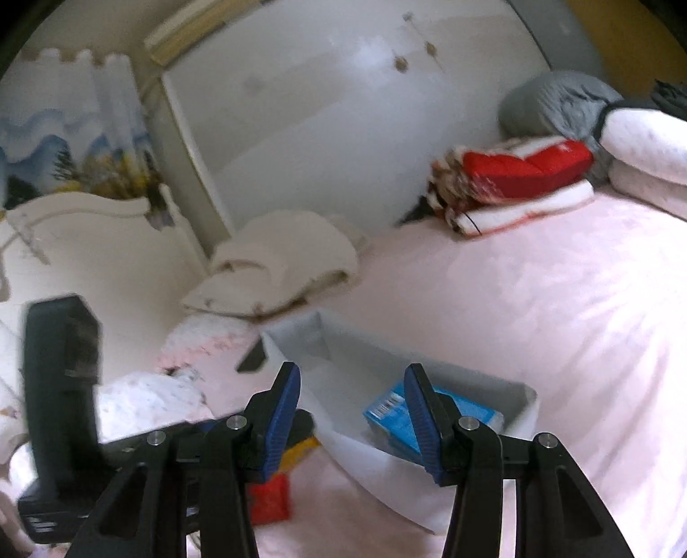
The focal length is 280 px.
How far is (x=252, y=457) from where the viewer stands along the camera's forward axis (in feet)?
0.206

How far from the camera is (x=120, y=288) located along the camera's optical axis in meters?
0.738

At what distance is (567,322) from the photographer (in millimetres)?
282

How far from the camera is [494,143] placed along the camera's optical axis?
3.541 ft

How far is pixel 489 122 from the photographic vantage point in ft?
3.423

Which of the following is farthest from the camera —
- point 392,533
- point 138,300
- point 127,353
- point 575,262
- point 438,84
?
point 438,84

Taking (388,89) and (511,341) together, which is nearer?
(511,341)

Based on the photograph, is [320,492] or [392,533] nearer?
[392,533]

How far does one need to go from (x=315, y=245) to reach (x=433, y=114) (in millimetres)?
855

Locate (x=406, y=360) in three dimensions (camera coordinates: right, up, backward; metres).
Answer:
(0.063, -0.081, -0.262)

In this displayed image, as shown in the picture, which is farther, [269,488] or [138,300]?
[138,300]

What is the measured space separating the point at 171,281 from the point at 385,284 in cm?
89.5

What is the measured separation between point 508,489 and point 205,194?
4.905ft

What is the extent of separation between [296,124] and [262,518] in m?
1.337

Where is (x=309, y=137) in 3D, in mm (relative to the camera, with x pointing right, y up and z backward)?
(-154, 646, -1138)

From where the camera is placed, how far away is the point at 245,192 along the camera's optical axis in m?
1.242

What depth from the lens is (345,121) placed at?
43.49 inches

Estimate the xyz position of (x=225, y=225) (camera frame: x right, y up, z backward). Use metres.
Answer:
(-0.592, 0.276, -1.285)

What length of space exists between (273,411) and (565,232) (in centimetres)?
69.8

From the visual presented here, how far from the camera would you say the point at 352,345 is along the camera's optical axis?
1.202 ft

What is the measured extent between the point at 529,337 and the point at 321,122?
1.180 metres

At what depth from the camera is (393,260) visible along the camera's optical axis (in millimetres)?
833

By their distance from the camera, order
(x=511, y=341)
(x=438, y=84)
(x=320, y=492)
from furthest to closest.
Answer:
(x=438, y=84) → (x=511, y=341) → (x=320, y=492)
